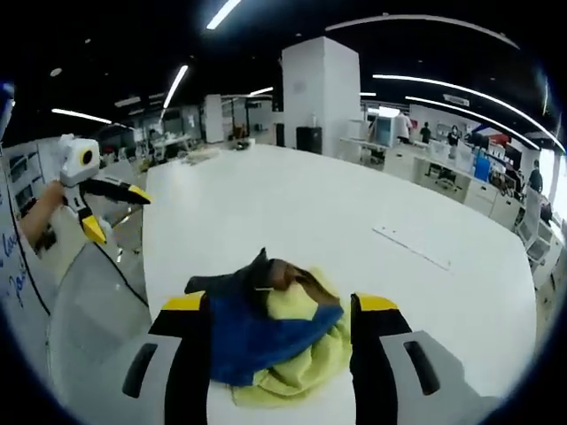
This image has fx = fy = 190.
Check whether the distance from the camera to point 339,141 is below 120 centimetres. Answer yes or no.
no
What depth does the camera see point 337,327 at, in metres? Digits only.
0.230
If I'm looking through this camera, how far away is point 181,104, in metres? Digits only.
5.261
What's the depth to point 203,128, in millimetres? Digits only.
6073
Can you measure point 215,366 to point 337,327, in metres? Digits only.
0.179
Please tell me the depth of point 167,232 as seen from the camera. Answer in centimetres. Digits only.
50.2
